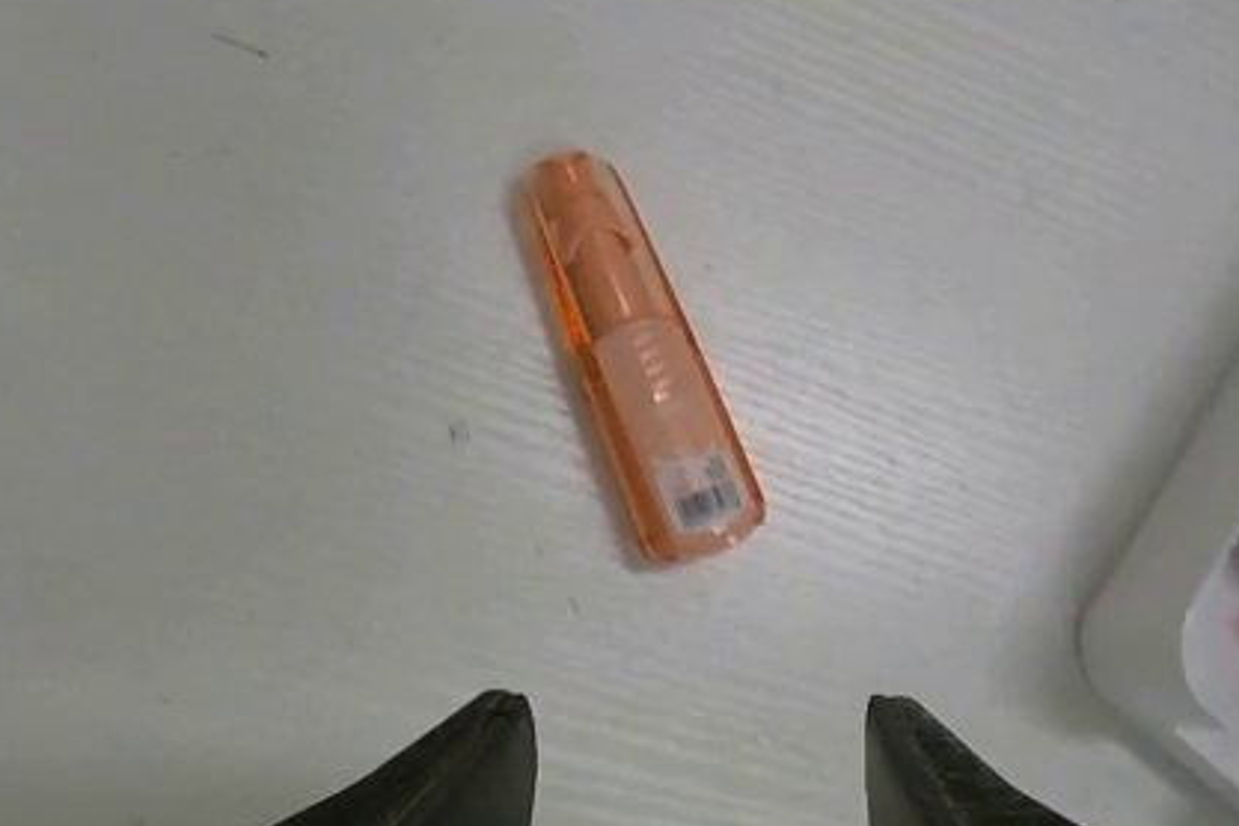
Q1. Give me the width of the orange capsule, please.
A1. 0.9 inches

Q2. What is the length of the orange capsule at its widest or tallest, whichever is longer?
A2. 3.3 inches

